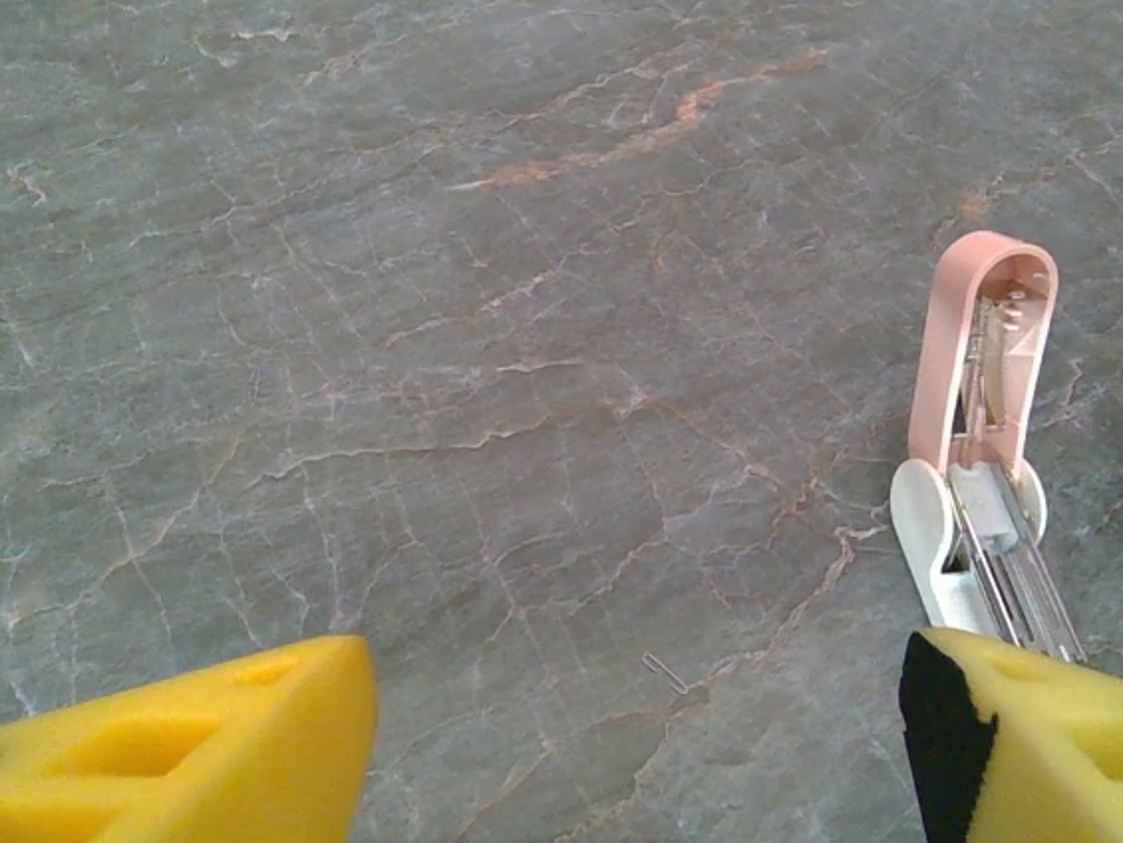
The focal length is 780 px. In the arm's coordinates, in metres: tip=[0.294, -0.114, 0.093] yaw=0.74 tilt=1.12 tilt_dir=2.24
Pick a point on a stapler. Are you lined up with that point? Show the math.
Stapler: at (968, 502)
Where the gripper would land if lowered vertically: (585, 802)
Offset right in the picture ≈ 0.088 m
Offset up in the picture ≈ 0.063 m
Picture right, in the arm's axes = (cos(yaw), sin(yaw)) = (cos(0.74), sin(0.74)) = (0.738, 0.674)
Picture up, in the arm's axes = (-sin(yaw), cos(yaw)) = (-0.674, 0.738)
Move = offset right × picture right + offset up × picture up = 0.088 × (0.738, 0.674) + 0.063 × (-0.674, 0.738) = (0.022, 0.106) m
New position = tip + move = (0.294, -0.114) + (0.022, 0.106) = (0.316, -0.008) m
Length of the move = √(0.022² + 0.106²) = 0.108 m
Lined up (within 0.02 m)? 0.108 ≥ 0.02, so no
